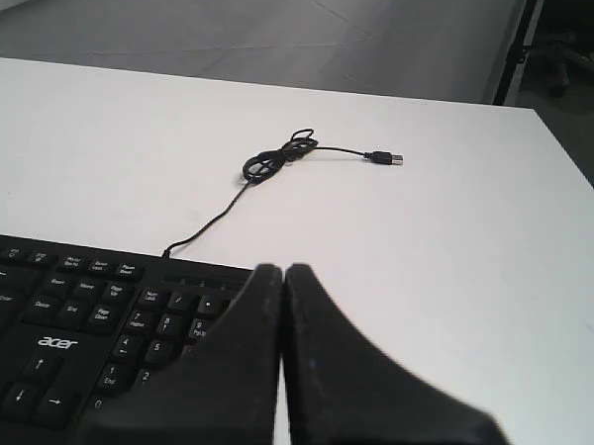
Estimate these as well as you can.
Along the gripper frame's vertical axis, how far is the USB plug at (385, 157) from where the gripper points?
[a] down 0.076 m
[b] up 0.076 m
a
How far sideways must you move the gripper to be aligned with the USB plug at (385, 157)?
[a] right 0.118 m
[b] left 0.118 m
a
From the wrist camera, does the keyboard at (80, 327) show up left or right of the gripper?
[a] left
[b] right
a
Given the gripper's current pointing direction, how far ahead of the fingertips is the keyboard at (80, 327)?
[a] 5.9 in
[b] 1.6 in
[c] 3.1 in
a
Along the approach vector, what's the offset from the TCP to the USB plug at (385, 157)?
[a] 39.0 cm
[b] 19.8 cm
a
